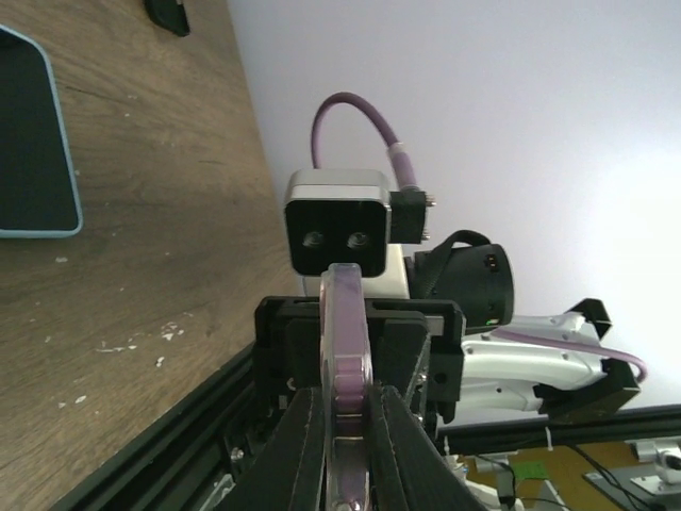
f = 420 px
the surface at (461, 434) depth from viewpoint (mm): 798
the surface at (112, 38) depth estimate (mm): 417
distance from camera to the surface at (279, 366) (mm): 209
depth order the surface at (62, 224) vs the surface at (637, 75) - farther: surface at (637, 75)
the surface at (263, 75) distance to camera (mm): 789
depth at the surface at (105, 281) (mm): 349
the surface at (279, 366) distance from the surface at (62, 224) (mm): 215
